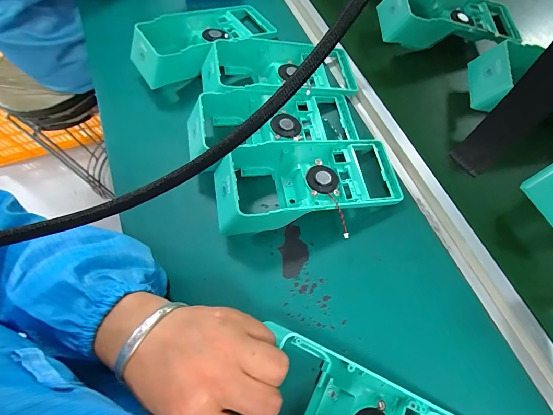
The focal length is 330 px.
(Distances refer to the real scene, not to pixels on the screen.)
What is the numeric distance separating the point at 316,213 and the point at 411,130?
17.3 centimetres

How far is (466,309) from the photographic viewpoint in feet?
0.945

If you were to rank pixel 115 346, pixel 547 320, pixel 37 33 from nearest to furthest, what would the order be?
pixel 115 346 → pixel 547 320 → pixel 37 33

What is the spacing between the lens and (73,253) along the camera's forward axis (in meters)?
0.283

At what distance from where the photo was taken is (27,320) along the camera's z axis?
0.249 meters

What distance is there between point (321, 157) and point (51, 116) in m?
0.828

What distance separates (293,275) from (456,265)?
16.1 cm

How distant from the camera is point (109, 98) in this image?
2.784ft

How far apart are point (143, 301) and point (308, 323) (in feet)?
0.463

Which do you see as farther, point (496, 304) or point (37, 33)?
point (37, 33)

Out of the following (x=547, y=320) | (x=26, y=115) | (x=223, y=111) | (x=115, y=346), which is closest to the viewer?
(x=115, y=346)

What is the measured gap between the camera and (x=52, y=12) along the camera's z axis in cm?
67.6

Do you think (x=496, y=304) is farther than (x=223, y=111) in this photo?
No

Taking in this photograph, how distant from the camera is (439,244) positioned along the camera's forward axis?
12.41 inches

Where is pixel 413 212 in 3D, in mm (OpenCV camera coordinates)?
(145, 6, 330)

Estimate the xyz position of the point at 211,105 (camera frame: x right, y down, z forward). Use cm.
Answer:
(-7.2, -11.7, 38.2)

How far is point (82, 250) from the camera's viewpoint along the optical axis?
28.7cm

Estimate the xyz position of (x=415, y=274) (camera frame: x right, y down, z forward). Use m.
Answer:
(0.136, 0.065, 0.304)

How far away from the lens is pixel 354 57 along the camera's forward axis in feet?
1.443

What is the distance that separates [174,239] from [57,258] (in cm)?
10.7

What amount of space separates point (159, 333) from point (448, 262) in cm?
26.2

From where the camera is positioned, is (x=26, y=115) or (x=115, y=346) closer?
(x=115, y=346)

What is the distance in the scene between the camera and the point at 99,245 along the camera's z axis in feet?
0.964
